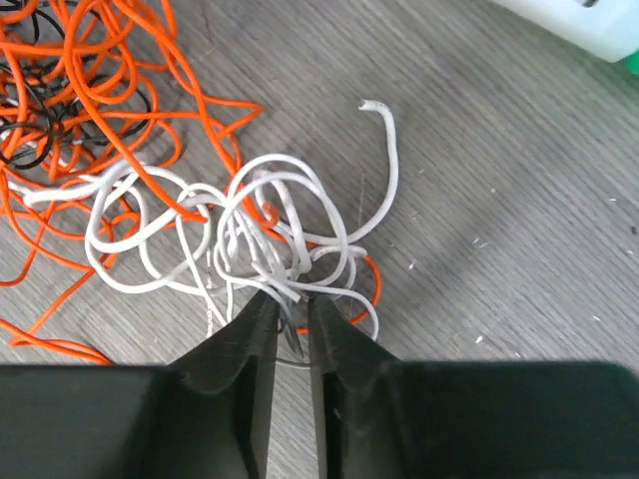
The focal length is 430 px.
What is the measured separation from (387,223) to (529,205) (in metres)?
0.045

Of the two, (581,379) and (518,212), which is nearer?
(581,379)

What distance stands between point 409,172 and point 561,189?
48 millimetres

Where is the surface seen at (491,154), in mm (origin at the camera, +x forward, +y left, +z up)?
(141, -55, 27)

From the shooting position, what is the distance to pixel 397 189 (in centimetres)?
14.7

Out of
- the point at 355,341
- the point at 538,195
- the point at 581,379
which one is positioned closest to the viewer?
the point at 581,379

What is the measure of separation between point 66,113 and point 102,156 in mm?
18

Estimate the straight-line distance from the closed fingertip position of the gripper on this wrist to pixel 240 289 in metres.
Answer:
0.022

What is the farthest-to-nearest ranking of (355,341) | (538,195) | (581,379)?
(538,195)
(355,341)
(581,379)

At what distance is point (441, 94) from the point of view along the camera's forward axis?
140 mm

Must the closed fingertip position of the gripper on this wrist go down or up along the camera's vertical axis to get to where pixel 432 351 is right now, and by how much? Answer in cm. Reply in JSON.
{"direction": "down", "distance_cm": 2.0}

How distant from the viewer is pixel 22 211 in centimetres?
16.5

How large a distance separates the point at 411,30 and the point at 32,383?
0.465 feet

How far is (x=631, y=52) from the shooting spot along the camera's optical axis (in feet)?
0.342

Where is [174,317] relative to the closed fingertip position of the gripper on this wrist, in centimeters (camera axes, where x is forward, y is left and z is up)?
(1.6, 4.6, -1.1)

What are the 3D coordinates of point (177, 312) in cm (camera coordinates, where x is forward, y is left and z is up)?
(16.5, 5.5, -2.8)

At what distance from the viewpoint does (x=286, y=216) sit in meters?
0.149

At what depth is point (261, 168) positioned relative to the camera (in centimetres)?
15.0

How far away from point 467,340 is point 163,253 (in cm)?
11.5

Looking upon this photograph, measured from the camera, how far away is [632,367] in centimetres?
14.6

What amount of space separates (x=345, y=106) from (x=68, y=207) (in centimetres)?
11.3

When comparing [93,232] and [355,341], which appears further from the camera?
[93,232]

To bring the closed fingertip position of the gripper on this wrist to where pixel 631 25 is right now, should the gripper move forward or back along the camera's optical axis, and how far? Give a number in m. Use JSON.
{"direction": "back", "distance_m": 0.049}

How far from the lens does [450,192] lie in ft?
0.475

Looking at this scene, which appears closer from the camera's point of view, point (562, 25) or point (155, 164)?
point (562, 25)

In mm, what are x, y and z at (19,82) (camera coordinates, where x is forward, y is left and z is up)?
(134, 97, 51)

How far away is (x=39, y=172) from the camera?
159 millimetres
